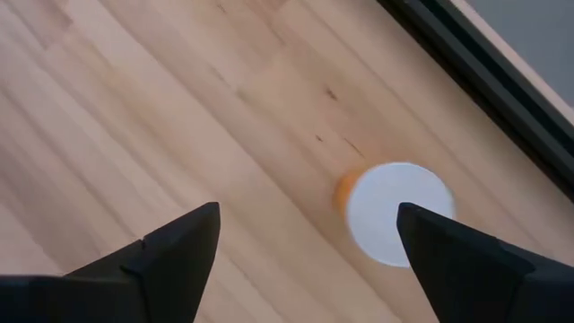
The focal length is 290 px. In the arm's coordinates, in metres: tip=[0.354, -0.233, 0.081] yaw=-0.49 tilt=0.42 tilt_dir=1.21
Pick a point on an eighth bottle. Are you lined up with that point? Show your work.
Eighth bottle: at (386, 213)
Where the gripper would land: (309, 199)
Offset right in the image ≈ 0.031 m
Offset up in the image ≈ -0.001 m
Image right, in the arm's axes = (cos(yaw), sin(yaw)) = (cos(-0.49), sin(-0.49)) = (0.882, -0.471)
Image up, in the arm's axes = (-sin(yaw), cos(yaw)) = (0.471, 0.882)
Move = offset right × image right + offset up × image up = 0.031 × (0.882, -0.471) + (-0.001) × (0.471, 0.882) = (0.027, -0.015) m
New position = tip + move = (0.354, -0.233) + (0.027, -0.015) = (0.381, -0.248) m
Distance to move = √(0.027² + (-0.015)²) = 0.031 m
Lined up (within 0.02 m)? 0.031 ≥ 0.02, so no
